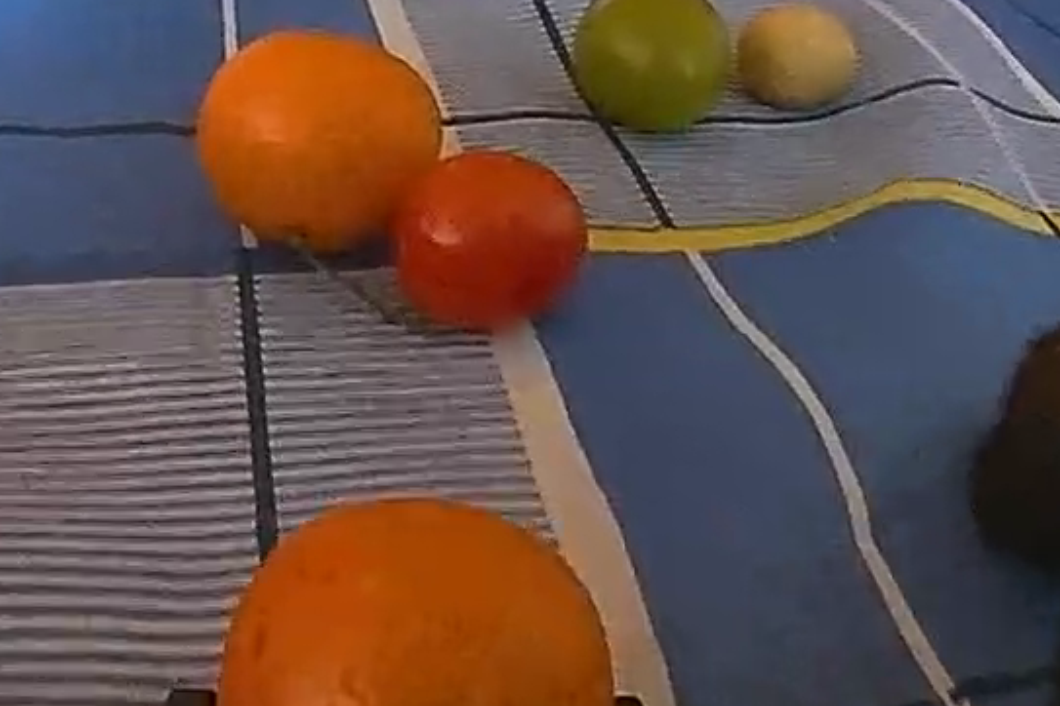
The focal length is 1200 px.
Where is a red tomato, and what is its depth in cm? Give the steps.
Position in the image: (492, 238)
Edge pixels: (395, 223), (583, 261)
Size in the image = sqrt((583 - 395)^2 + (261 - 223)^2) = 192 px
Actual size ≈ 2.9 cm
Depth = focal length * actual size / size in the image = 1200 * 2.9 / 192 = 18.1 cm
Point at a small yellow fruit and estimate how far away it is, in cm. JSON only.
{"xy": [797, 55], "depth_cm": 25.0}
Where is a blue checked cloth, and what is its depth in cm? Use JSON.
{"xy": [18, 461], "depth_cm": 16.1}
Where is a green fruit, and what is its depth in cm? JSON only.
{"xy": [651, 49], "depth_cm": 23.3}
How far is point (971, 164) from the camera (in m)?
0.24
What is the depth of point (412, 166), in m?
0.19
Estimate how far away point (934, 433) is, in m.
0.17
